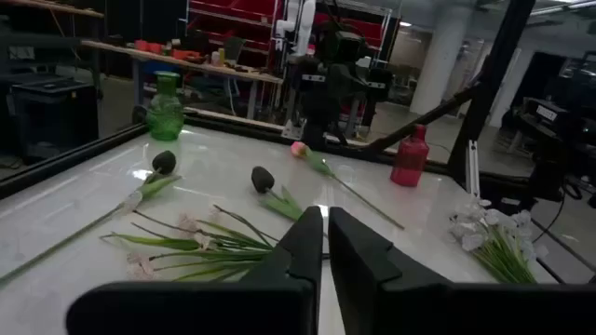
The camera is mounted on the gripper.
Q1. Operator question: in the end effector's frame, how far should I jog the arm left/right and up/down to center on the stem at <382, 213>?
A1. Right by 12.8 cm, down by 18.9 cm

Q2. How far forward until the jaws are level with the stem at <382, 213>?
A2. 36.1 cm

